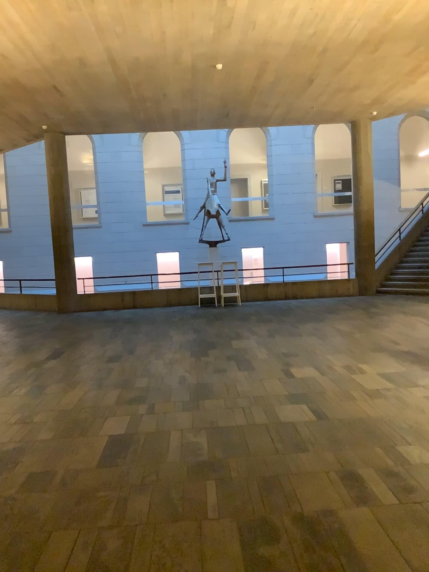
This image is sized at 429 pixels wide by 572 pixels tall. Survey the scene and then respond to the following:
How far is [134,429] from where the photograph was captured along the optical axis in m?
4.05

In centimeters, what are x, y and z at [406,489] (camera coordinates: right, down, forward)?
(118, 129, 291)

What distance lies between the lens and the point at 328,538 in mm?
2459

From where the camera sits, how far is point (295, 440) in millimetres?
3686

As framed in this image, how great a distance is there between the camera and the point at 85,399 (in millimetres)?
4879

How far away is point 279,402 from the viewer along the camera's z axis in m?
4.57

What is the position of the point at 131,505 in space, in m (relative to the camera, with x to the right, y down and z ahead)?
(-0.49, 1.36, 2.87)

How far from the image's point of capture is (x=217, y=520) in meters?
2.67

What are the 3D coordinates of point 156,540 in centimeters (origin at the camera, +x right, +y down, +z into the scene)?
(-30, 139, 252)

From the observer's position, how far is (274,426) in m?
3.97

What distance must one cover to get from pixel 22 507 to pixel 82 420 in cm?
143

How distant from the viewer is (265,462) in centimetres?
333

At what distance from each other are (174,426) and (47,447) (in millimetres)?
1033

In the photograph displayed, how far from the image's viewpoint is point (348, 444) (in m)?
3.57
